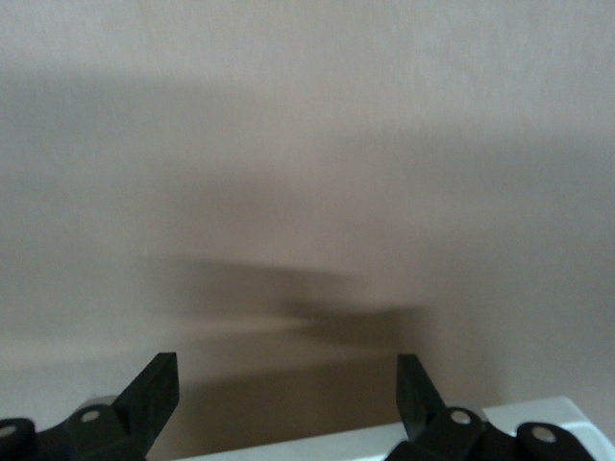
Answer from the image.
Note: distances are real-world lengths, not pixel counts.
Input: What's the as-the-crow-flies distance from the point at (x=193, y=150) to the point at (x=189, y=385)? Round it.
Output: 15cm
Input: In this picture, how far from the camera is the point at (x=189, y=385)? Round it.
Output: 23cm
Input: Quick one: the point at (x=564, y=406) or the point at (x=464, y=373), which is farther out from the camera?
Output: The point at (x=464, y=373)
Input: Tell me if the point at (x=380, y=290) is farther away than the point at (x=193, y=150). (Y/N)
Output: Y
